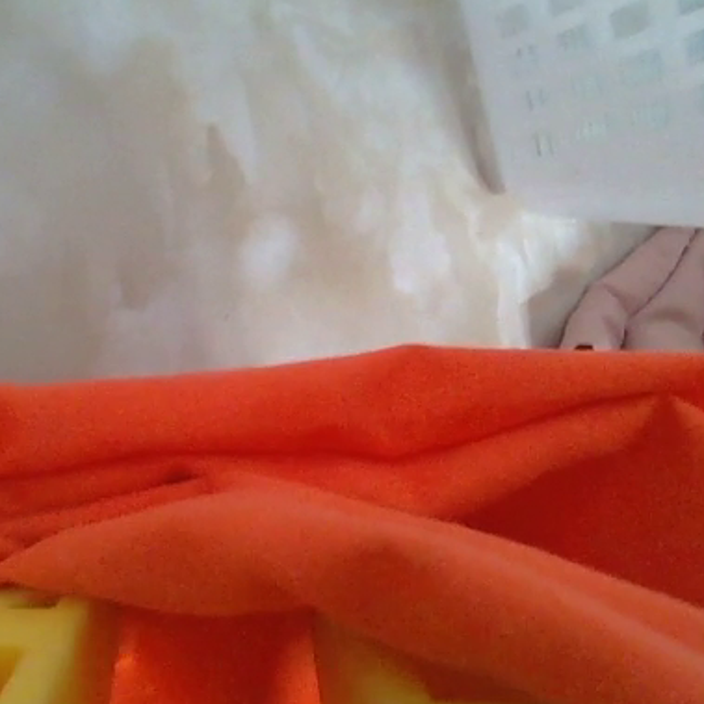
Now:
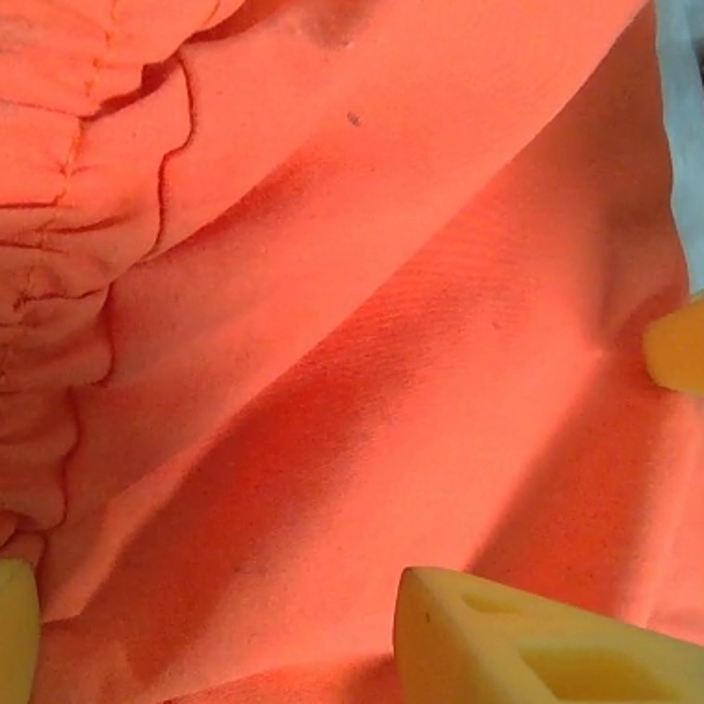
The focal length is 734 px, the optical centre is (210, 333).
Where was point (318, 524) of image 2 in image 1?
out of view
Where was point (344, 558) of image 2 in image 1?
out of view
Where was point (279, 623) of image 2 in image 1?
out of view
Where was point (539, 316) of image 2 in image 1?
out of view
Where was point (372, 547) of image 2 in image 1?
out of view
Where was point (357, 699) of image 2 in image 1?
out of view
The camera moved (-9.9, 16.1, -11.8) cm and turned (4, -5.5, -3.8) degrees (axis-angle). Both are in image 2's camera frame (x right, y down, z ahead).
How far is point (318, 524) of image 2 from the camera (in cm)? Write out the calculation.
In image 1: out of view, so can't triangulate
Estimated depth ≈ 12.1 cm
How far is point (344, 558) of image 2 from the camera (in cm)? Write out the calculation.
In image 1: out of view, so can't triangulate
Estimated depth ≈ 12.4 cm
